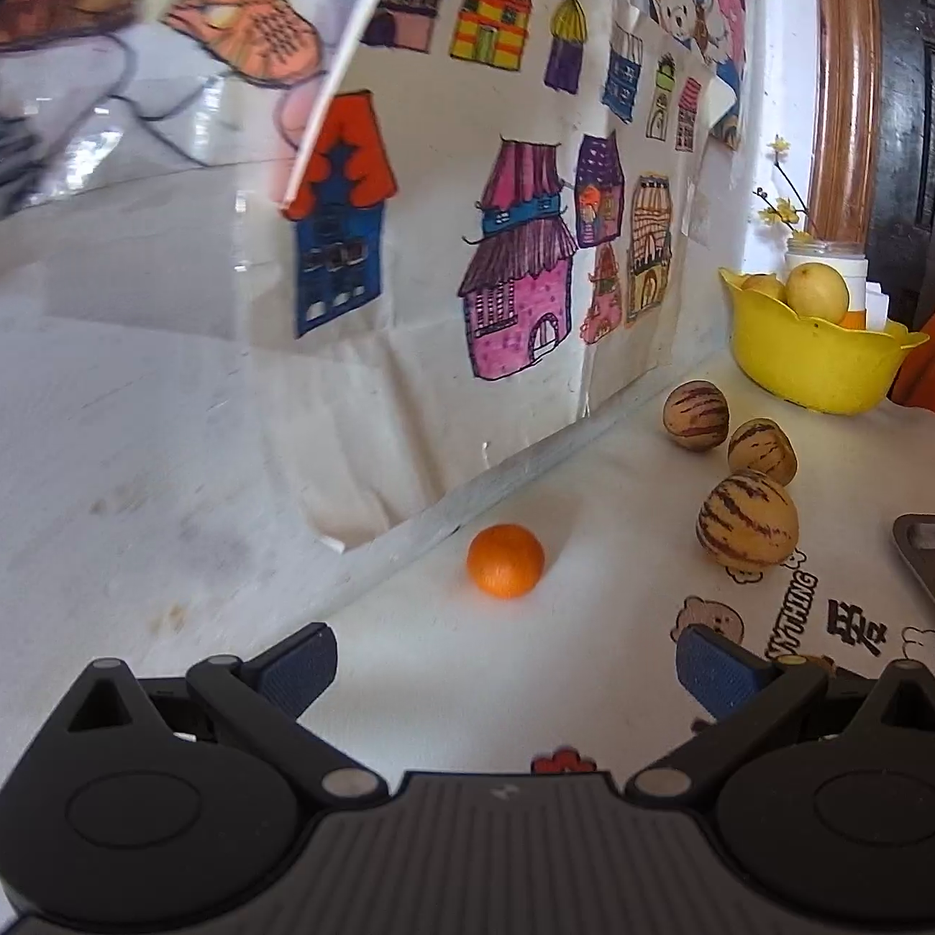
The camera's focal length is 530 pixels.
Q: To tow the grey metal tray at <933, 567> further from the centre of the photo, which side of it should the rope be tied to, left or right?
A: right
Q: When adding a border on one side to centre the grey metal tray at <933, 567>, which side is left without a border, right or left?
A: left
